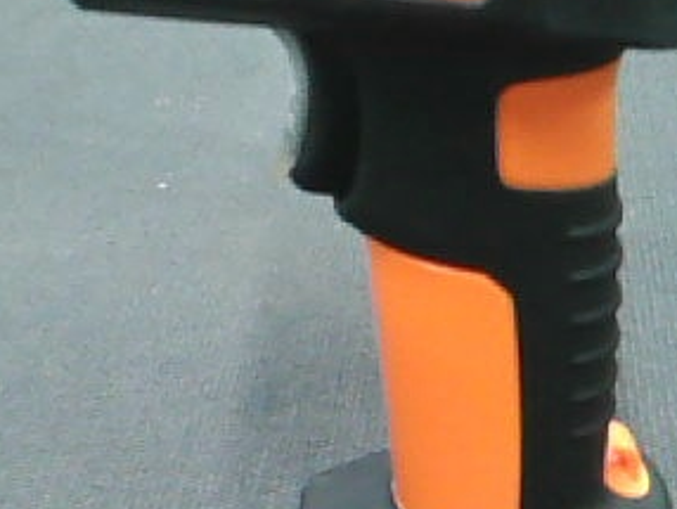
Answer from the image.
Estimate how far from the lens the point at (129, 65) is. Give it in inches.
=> 21.0 inches
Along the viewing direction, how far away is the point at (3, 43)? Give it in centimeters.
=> 56.9 centimeters
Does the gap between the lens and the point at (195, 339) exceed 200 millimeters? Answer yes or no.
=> yes
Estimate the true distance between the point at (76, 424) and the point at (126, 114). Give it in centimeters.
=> 19.9 centimeters
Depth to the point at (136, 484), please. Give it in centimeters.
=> 29.8 centimeters
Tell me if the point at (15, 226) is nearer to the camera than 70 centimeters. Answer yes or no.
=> yes
